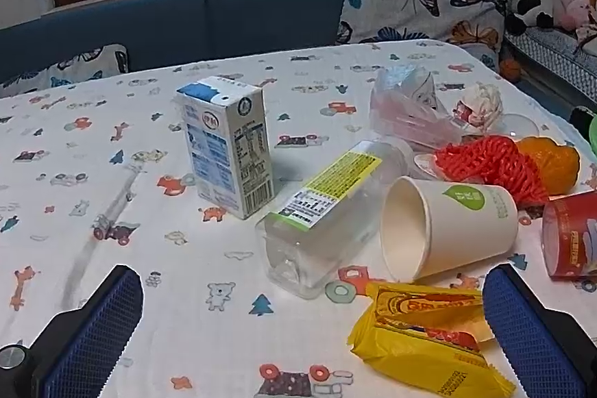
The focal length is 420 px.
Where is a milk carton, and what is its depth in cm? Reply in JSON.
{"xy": [228, 147], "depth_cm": 32.1}
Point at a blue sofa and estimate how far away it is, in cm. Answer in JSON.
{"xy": [187, 27], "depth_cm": 140.0}
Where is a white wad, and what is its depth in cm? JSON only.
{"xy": [482, 103], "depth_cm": 41.9}
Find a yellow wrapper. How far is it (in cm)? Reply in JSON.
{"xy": [430, 346], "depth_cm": 19.4}
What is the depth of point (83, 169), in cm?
44.6
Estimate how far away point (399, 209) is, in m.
0.301
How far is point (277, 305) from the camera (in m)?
0.274
